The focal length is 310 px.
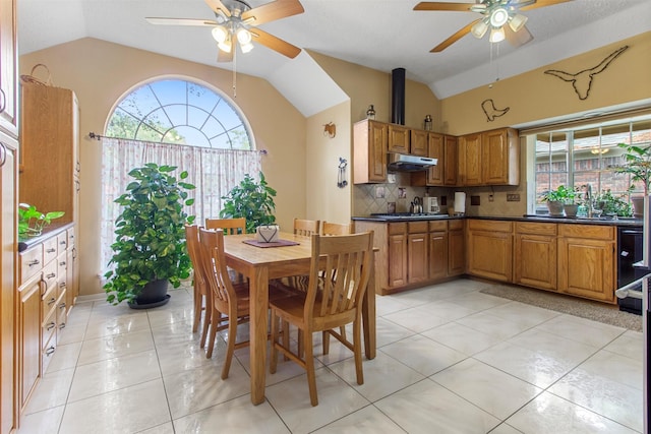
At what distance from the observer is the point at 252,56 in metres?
4.04

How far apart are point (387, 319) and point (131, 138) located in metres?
3.63

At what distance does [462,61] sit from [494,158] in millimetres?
1398

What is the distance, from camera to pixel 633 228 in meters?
3.08

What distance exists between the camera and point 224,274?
1898mm

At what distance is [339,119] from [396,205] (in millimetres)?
1497

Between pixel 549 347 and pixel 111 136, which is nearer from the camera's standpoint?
pixel 549 347

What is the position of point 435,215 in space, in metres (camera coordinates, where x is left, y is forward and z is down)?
(-1.51, 4.30, -0.01)

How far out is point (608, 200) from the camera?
3725mm

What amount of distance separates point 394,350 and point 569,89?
12.6ft

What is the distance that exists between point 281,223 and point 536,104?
385 cm

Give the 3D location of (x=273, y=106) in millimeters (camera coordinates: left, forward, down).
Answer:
(794, 4746, -1681)

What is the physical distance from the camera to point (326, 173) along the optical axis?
466 cm

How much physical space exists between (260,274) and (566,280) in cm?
361

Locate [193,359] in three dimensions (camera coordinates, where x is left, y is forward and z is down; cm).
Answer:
(93, 222, 101)

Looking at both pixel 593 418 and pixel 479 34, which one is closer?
pixel 593 418

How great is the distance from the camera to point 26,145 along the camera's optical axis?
278cm

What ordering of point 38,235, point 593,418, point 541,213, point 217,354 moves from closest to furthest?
point 593,418, point 38,235, point 217,354, point 541,213

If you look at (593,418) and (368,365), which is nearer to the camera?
(593,418)

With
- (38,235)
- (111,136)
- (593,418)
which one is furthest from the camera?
(111,136)

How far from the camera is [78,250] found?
3482 mm

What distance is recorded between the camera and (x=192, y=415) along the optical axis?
163cm

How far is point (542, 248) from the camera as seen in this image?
3.77 metres
